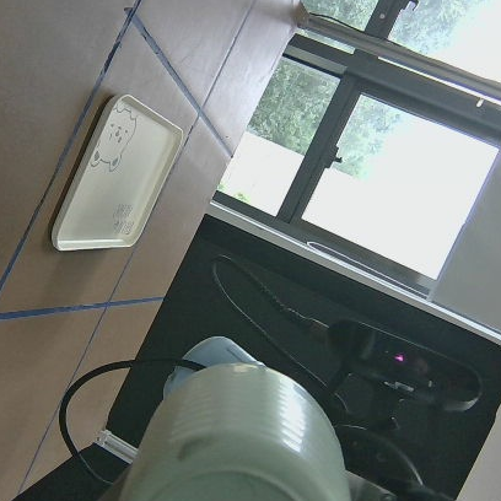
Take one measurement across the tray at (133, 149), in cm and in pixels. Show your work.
True size ≈ 22.4 cm
Opposite edges: (88, 249), (150, 110)
Size in pixels = √((150 − 88)² + (249 − 110)²) = 152 px
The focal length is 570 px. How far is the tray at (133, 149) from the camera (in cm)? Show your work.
Distance from the camera = focal length × true size ÷ size in pixels = 570 × 22.4 ÷ 152 = 84.0 cm
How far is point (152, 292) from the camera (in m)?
1.313
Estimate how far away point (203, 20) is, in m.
0.877
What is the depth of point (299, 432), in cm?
16.1
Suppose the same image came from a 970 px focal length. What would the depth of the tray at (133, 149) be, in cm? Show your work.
Distance from the camera = focal length × true size ÷ size in pixels = 970 × 22.4 ÷ 152 = 142.9 cm
